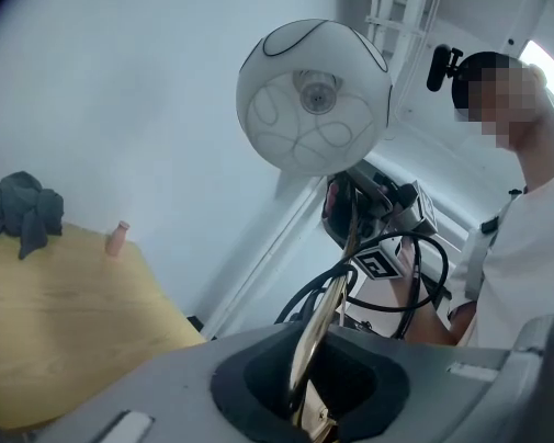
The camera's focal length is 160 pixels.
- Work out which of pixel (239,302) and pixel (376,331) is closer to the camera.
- Pixel (239,302)
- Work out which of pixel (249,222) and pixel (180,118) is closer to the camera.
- Pixel (180,118)
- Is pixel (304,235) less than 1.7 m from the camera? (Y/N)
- Y
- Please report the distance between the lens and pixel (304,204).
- 1.44 m
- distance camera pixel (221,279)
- 1.49 m
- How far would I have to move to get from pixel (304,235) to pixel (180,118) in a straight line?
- 1.12 m
